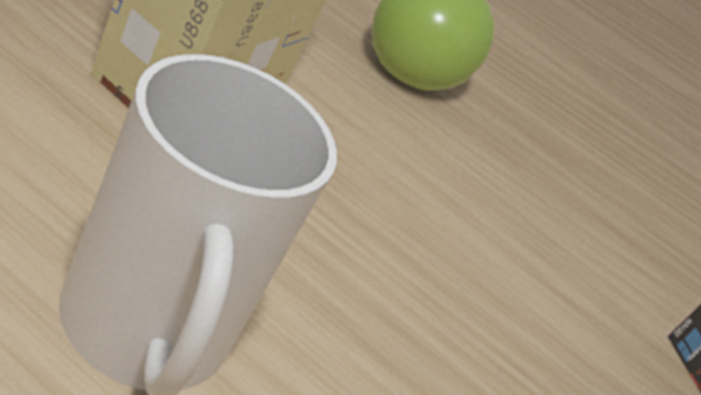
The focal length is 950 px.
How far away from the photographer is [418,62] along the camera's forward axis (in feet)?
2.037

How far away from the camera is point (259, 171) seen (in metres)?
0.392

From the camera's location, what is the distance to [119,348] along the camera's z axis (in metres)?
0.364

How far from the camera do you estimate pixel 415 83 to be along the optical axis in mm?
640

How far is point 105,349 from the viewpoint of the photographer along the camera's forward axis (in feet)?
1.205

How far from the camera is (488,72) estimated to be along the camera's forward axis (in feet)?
2.394

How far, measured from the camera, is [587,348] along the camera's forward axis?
20.89 inches

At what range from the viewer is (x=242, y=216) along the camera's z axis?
1.055 ft

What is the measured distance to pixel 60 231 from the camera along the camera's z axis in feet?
1.379
